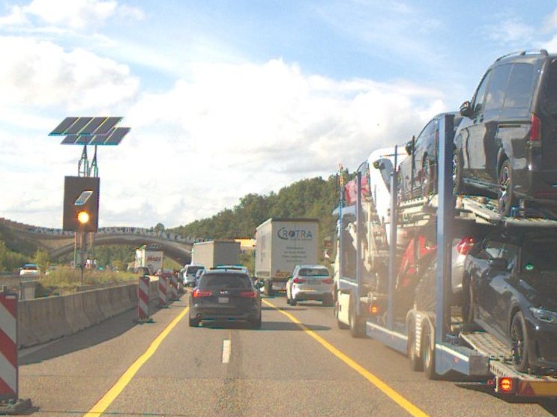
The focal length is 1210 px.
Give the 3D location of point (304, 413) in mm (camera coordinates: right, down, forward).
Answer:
(278, 2075, 12779)

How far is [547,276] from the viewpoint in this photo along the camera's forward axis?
12.9 m

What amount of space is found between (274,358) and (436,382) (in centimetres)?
414

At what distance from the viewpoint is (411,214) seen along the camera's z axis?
19585 mm

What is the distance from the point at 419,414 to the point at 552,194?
8.70 feet

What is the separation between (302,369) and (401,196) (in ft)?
13.0

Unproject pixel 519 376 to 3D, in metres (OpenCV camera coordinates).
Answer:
(2.59, 1.73, 13.03)

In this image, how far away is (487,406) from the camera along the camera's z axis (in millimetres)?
12954

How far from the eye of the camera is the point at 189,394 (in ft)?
47.8

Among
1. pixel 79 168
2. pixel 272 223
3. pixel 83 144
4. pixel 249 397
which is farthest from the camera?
pixel 272 223

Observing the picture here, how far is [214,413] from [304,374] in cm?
472

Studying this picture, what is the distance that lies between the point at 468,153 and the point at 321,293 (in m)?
33.6

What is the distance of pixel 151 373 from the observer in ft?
56.6

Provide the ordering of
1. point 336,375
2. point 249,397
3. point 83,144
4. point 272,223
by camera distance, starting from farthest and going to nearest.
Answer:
point 272,223 → point 83,144 → point 336,375 → point 249,397

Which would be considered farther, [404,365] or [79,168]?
[79,168]

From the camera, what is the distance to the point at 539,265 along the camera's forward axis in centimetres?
1374

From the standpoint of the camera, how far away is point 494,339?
50.6 feet

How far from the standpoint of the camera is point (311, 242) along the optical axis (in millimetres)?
64558

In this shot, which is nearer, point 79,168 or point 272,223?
point 79,168

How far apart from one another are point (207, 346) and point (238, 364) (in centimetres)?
447

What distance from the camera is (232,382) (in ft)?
52.5

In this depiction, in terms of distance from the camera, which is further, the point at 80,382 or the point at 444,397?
the point at 80,382

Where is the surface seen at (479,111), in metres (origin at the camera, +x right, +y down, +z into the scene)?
(2.71, -1.25, 16.46)
